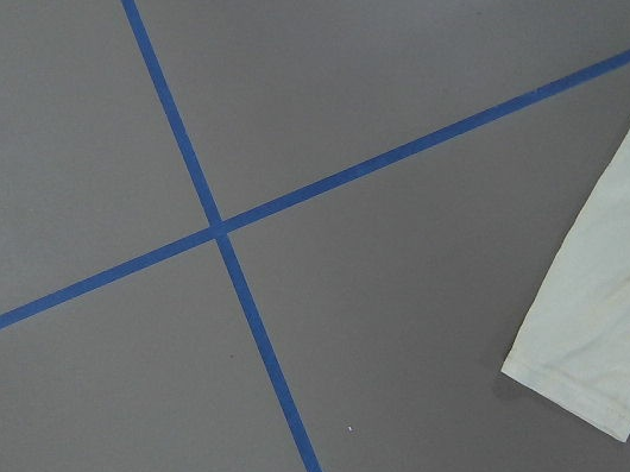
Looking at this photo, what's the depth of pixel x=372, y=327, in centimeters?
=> 40.6
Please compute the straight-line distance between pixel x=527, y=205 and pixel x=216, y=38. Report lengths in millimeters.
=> 276
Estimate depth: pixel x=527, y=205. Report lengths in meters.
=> 0.416
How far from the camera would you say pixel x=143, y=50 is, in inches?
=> 17.5
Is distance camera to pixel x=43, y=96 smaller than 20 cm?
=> No
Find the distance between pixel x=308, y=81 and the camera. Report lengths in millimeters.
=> 437
